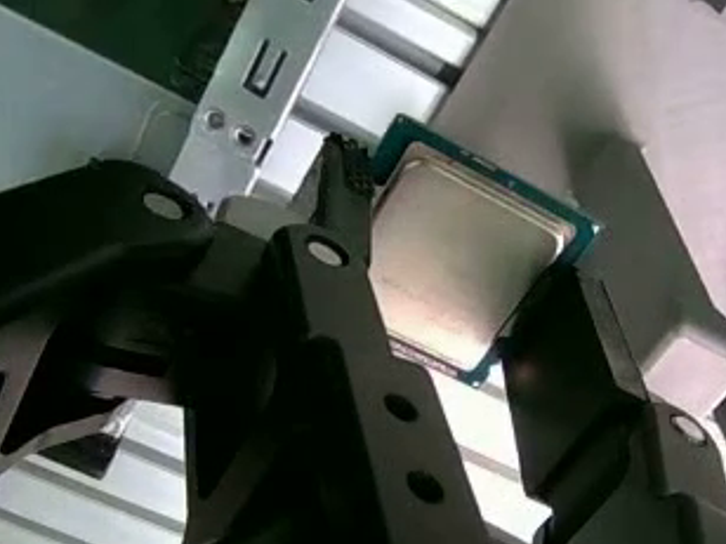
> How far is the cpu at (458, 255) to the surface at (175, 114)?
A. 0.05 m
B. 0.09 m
B
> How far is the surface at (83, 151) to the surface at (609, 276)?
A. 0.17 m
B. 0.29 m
A
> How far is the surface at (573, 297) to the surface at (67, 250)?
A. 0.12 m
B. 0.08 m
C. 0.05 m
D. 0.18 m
B
